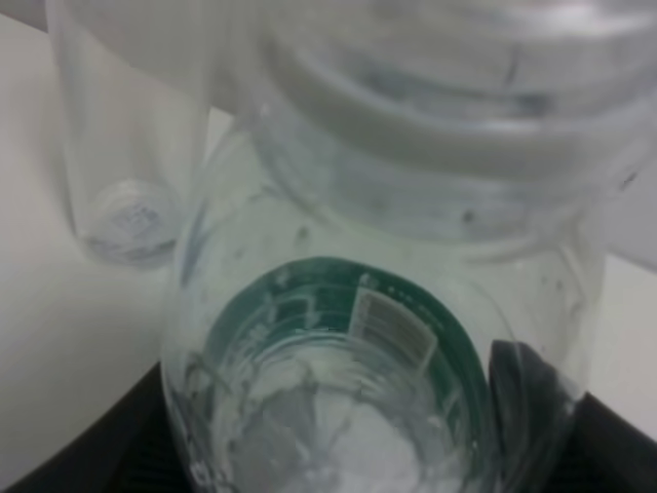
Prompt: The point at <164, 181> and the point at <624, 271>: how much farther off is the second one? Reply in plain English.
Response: The additional distance from the camera to the point at <624, 271>, beyond the point at <164, 181>, is 3.2in.

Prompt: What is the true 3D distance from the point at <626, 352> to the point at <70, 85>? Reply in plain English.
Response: As the crow flies, the point at <626, 352> to the point at <70, 85> is 10.8in.

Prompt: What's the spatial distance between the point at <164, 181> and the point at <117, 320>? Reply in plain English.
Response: From the point at <164, 181> to the point at <117, 320> it is 2.5in.

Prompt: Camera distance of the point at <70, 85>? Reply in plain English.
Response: The range from the camera to the point at <70, 85> is 9.0in.

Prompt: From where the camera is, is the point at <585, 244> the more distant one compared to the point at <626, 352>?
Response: Yep.

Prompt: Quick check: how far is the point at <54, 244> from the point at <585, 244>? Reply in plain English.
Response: Going straight from the point at <54, 244> to the point at <585, 244> covers 11.0in.

